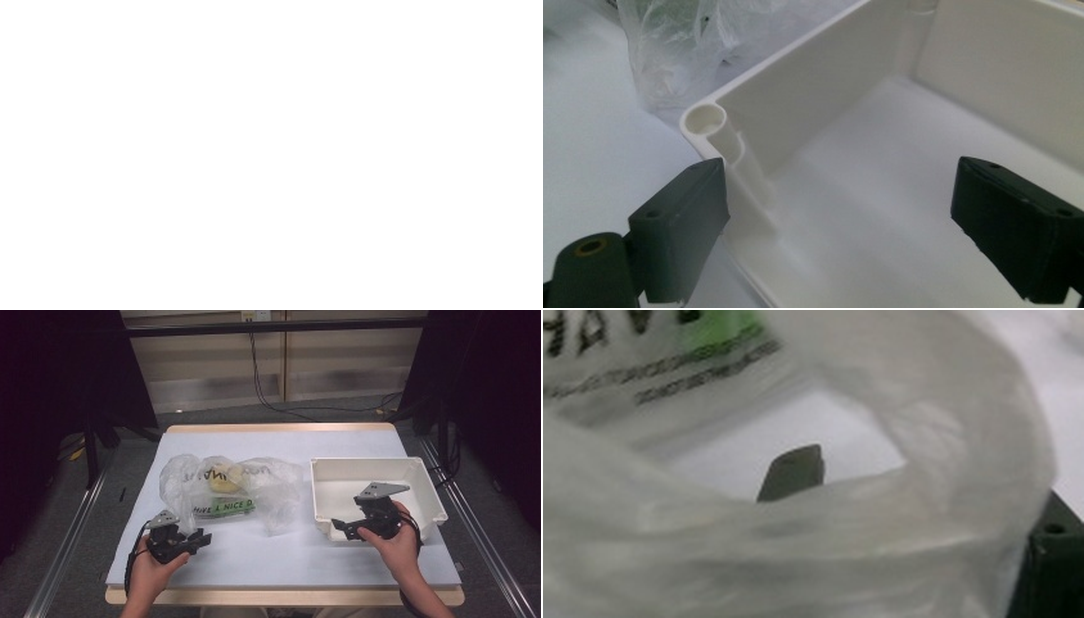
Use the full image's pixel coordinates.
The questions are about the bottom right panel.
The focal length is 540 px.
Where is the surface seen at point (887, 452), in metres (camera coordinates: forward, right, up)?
(0.164, 0.023, 0.003)

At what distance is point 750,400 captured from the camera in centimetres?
16.0

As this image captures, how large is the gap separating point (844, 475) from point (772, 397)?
3.2 cm

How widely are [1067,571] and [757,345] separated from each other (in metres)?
0.104

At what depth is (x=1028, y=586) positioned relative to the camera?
7.3 cm

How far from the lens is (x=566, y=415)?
0.118 metres

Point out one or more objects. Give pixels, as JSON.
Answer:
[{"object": "bag", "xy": [864, 531]}]

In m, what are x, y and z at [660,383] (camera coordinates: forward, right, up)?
(0.142, -0.040, 0.021)

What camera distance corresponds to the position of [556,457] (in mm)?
114

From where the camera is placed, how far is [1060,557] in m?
0.071

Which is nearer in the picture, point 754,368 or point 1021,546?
point 1021,546

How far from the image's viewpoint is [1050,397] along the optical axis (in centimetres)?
19.4

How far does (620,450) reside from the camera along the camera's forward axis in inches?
4.97

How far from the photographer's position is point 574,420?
12.1 centimetres

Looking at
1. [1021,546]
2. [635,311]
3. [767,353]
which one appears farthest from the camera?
[767,353]

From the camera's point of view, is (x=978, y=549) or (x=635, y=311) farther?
(x=635, y=311)

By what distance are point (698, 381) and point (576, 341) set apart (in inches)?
1.24

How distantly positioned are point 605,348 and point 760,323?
3.9cm
